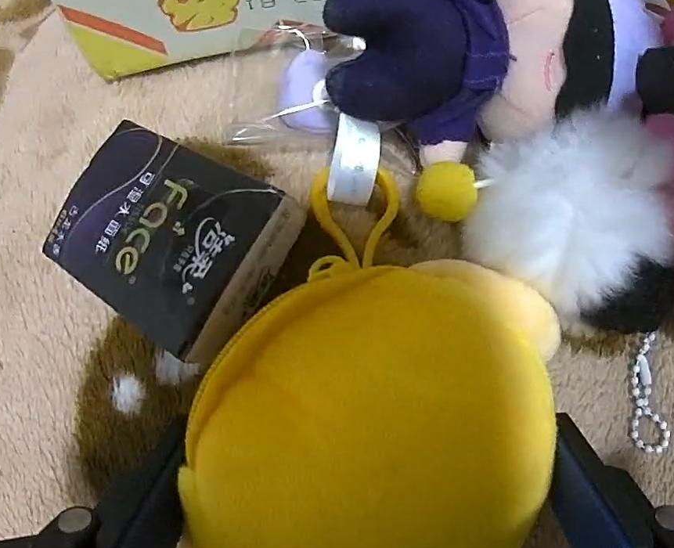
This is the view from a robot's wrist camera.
The camera sees point (565, 516) at a depth of 8.3 centimeters.
Taking depth into account, point (565, 516) and point (400, 7) are 11.7 centimeters apart.
The distance from the camera to point (400, 7) is 9.7 centimeters.
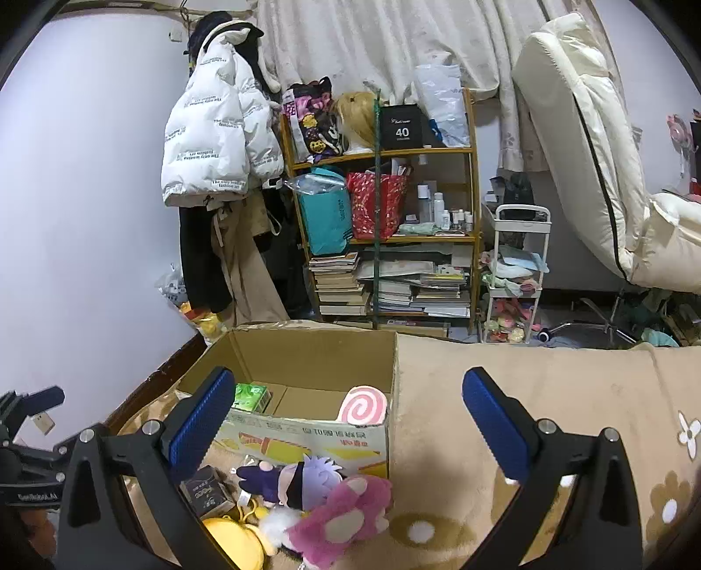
The camera sees point (261, 450) at a depth of 25.8 centimeters.
Taking depth into account, point (458, 201) and point (228, 153) are 91.6 centimeters apart.
The distance from the camera to point (239, 140) is 70.3 centimeters.
